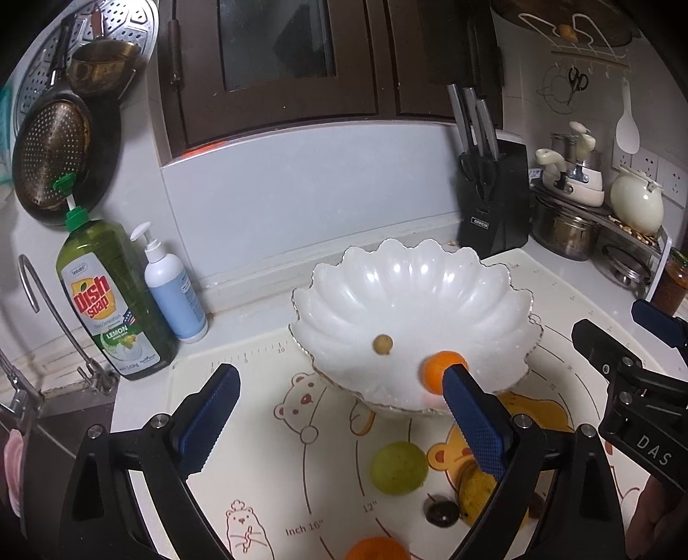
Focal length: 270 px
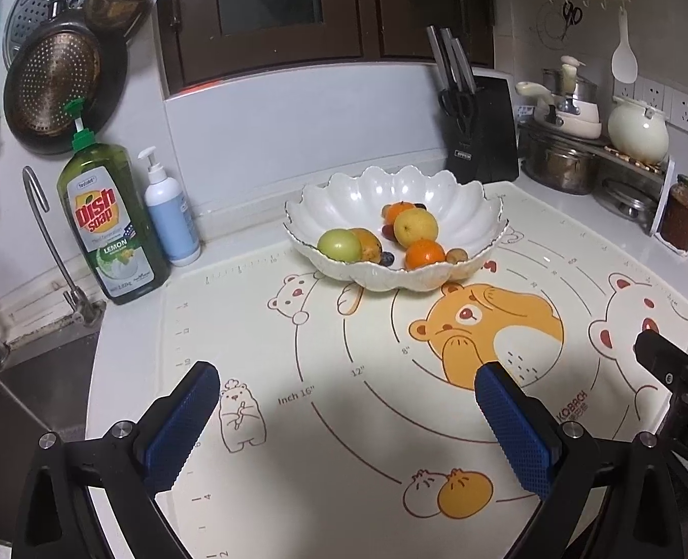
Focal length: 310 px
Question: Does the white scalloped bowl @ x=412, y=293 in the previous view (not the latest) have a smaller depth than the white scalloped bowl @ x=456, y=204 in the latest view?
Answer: Yes

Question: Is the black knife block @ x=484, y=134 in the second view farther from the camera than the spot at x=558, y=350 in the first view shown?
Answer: Yes

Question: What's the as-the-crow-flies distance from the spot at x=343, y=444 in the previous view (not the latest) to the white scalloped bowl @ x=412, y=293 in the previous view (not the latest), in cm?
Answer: 23.4 cm

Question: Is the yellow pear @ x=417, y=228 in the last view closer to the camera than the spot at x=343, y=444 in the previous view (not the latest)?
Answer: No

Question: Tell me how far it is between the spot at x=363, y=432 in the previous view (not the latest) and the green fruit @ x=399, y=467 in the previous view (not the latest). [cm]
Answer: 6.9 cm

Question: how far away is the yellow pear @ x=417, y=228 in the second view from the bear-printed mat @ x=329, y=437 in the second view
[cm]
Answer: 25.0 cm

